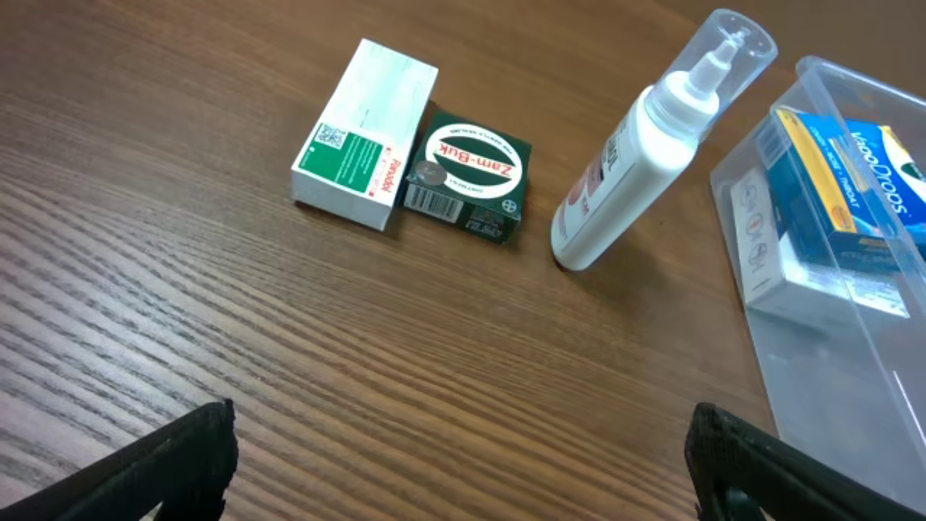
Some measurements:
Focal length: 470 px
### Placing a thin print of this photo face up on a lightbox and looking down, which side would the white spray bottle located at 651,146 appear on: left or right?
right

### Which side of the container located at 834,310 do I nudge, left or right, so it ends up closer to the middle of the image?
right

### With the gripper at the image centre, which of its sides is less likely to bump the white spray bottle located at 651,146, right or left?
left

